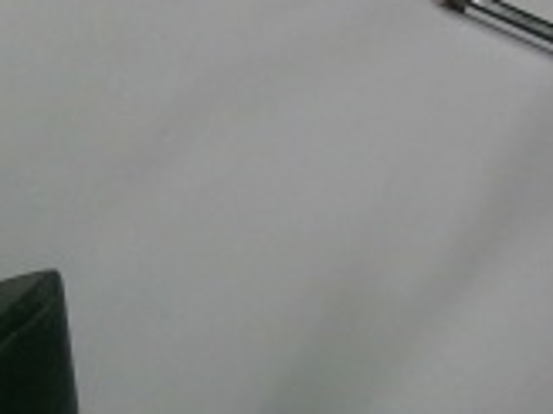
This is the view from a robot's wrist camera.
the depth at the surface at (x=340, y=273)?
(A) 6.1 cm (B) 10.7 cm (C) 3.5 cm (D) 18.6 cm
(D)
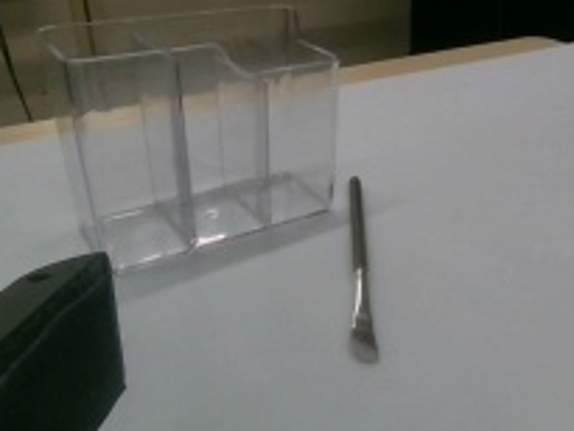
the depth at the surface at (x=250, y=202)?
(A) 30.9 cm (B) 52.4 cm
(A)
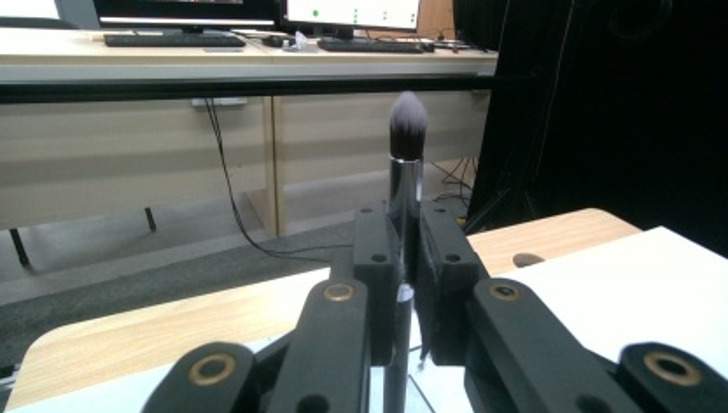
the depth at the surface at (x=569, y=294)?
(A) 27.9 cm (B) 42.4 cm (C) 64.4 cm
(B)
